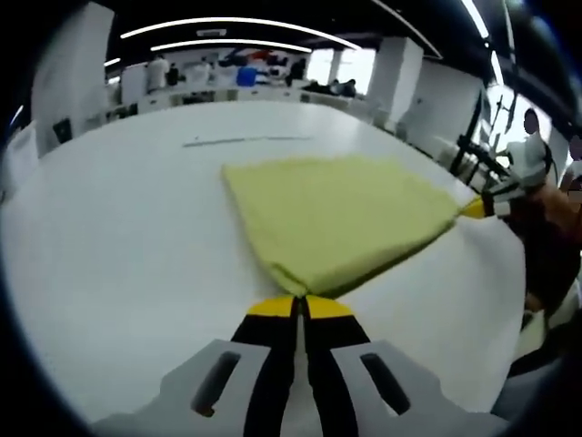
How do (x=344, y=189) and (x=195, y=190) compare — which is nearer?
(x=195, y=190)

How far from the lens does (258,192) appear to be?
210 mm

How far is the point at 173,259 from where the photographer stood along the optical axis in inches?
5.05

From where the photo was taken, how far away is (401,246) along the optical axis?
16.9cm

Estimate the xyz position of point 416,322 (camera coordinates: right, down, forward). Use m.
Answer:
(0.094, 0.086, 0.115)

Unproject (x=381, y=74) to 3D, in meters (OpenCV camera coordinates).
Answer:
(1.907, -3.213, 3.260)

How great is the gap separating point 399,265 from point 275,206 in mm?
135

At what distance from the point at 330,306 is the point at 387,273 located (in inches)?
3.27

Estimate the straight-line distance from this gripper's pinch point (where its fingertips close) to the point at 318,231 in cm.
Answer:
5.9

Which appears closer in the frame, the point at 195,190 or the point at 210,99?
the point at 195,190

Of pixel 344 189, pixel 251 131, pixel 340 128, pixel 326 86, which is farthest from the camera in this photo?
pixel 326 86

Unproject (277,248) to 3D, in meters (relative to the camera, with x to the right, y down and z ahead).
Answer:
(-0.016, 0.026, 0.146)

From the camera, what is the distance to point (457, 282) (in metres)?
0.15

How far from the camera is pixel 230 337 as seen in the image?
9.6 centimetres

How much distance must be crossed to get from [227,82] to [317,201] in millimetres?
2305

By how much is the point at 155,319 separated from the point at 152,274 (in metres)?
0.04

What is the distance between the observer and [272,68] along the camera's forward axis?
414.1cm

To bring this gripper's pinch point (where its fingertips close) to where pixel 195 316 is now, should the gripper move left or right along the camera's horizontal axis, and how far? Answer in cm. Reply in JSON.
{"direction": "left", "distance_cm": 6.5}

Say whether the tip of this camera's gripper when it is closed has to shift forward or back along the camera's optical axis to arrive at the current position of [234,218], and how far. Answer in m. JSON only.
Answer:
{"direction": "forward", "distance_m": 0.054}

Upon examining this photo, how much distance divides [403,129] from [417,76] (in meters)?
1.89

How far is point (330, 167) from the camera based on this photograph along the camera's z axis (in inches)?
11.52

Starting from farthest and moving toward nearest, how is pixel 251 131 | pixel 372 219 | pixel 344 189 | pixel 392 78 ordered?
pixel 392 78 → pixel 251 131 → pixel 344 189 → pixel 372 219

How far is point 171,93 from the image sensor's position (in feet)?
4.59

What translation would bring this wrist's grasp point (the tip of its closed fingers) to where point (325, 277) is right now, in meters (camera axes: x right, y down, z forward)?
(0.021, -0.007, 0.005)

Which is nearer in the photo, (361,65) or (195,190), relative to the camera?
(195,190)

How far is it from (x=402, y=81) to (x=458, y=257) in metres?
4.45

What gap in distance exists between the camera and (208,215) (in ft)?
0.57
